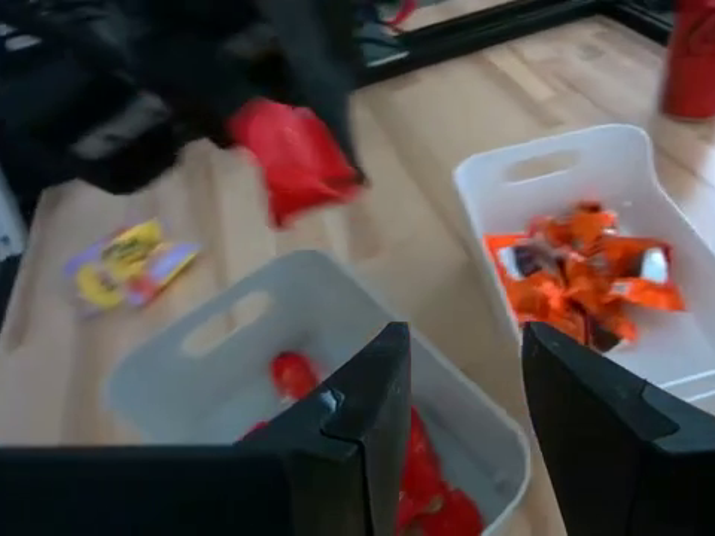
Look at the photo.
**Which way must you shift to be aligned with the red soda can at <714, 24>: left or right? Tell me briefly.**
Right, I think.

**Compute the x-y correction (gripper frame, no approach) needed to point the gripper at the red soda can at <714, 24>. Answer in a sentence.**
Shift 8.7in to the right and 4.0in up.

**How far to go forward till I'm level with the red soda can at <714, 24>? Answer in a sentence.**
That'd be 13.6in.

